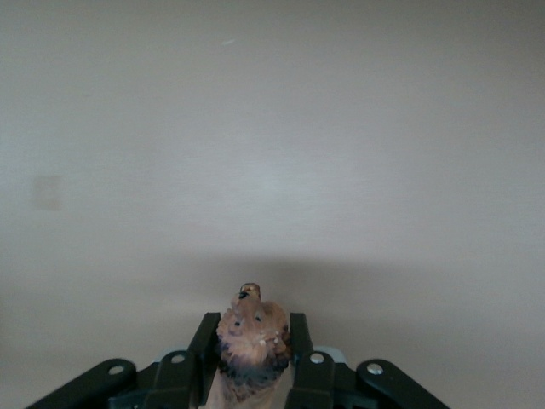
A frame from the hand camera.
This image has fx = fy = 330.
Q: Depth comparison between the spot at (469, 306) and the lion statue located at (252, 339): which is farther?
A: the spot at (469, 306)
